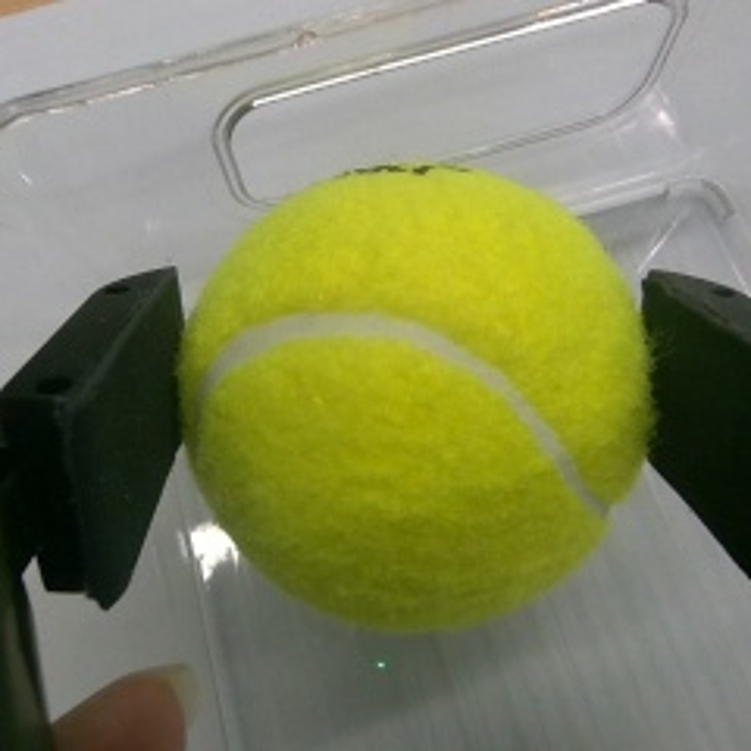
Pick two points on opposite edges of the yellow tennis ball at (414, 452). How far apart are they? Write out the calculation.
Actual size ~ 5.3 cm
Edge pixels: (414, 167), (414, 630)
Apparent size = 630 - 167 = 463 px
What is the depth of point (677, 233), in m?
0.16
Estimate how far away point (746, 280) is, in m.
0.16
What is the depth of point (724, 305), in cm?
8.8
